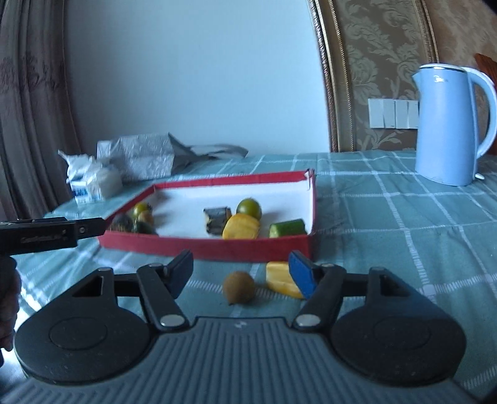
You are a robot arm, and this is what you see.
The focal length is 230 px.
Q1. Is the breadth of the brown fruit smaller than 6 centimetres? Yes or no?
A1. yes

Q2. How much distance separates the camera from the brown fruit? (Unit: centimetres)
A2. 18.4

